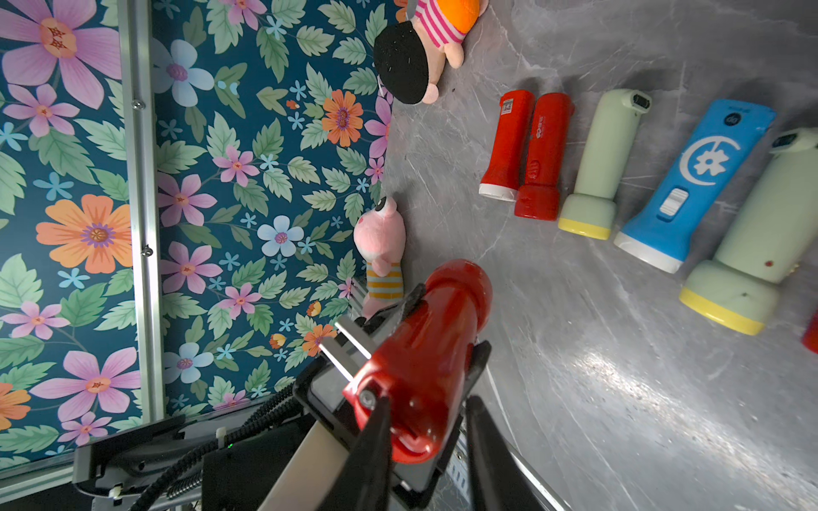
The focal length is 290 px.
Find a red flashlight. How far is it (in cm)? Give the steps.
Pixel: (538, 199)
Edge pixels: (528, 153), (562, 158)
Size in pixels = √((562 - 528)² + (158 - 153)²) = 34 px
Real size ≈ 3.4 cm
Depth = focal length × real size / size in pixels = 290 × 3.4 / 34 = 29.0 cm
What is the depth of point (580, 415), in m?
0.303
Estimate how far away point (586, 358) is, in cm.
29.9
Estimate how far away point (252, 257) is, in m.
0.579
